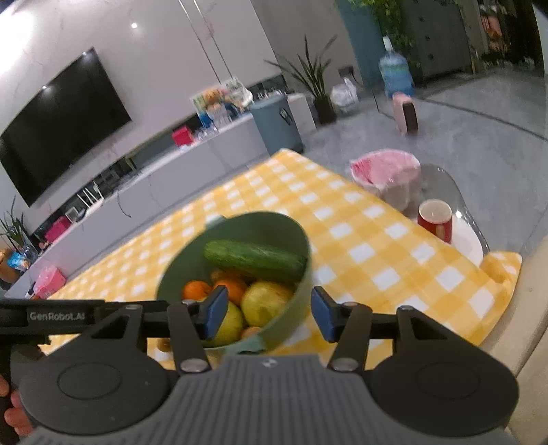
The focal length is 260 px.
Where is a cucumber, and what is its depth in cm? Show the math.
Position in the image: (261, 262)
Endpoints: (251, 276), (257, 244)
Size in pixels = √((257 − 251)² + (276 − 244)²) = 33 px
Physical size ≈ 3.5 cm
Depth = focal length × physical size ÷ size in pixels = 260 × 3.5 ÷ 33 = 27.6 cm
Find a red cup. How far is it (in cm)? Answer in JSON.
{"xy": [434, 217], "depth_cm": 49.5}
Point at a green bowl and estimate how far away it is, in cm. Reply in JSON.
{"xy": [261, 227], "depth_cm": 34.0}
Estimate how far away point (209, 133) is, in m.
1.688
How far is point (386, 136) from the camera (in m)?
1.381
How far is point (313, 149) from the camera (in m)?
1.599
